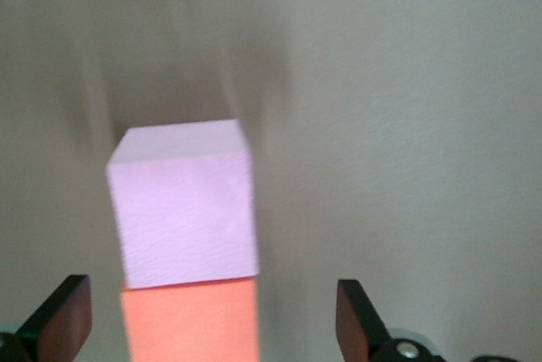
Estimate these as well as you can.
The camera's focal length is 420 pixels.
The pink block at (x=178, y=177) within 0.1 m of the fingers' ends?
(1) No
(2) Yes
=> (2) Yes
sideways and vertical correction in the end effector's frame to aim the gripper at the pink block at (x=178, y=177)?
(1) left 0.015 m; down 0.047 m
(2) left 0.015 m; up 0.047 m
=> (2) left 0.015 m; up 0.047 m
